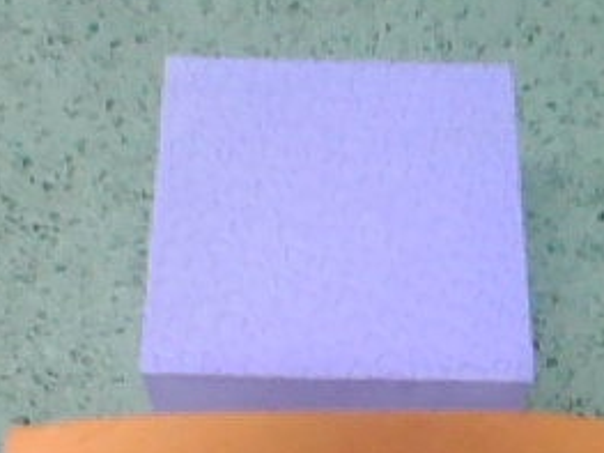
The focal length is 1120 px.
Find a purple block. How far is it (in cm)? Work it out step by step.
Pixel: (341, 242)
Edges: (152, 234), (524, 234)
Span in pixels = 524 - 152 = 372 px
Physical span: about 5.9 cm
Depth = focal length * physical span / span in pixels = 1120 * 5.9 / 372 = 17.8 cm
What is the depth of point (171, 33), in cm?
27.3
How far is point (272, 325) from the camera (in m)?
0.173
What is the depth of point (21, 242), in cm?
24.7
